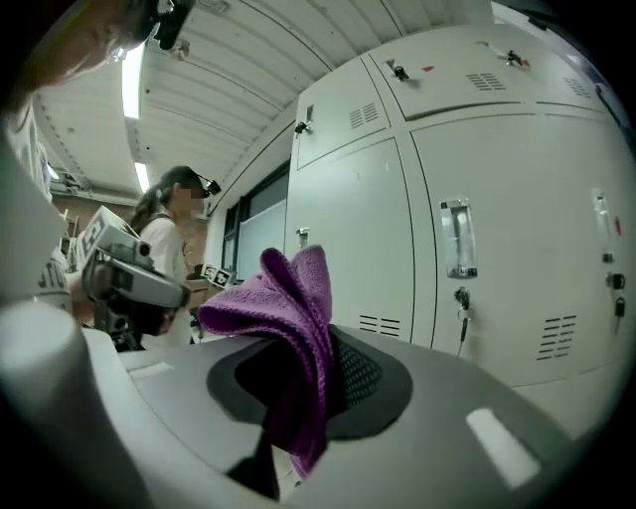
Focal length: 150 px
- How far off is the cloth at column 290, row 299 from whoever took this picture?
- 0.3 feet
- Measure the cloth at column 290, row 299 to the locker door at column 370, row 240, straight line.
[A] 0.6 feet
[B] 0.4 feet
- A
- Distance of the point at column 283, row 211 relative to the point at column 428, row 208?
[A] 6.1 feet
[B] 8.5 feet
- A
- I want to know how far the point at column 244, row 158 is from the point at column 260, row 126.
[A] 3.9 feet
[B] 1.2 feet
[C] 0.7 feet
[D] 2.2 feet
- D
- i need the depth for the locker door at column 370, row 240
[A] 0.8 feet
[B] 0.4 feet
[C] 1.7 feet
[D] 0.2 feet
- A
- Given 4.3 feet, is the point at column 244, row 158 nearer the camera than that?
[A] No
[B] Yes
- A
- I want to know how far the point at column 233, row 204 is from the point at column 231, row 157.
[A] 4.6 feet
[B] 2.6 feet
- A
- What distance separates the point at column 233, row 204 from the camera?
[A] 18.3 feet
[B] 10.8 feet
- B
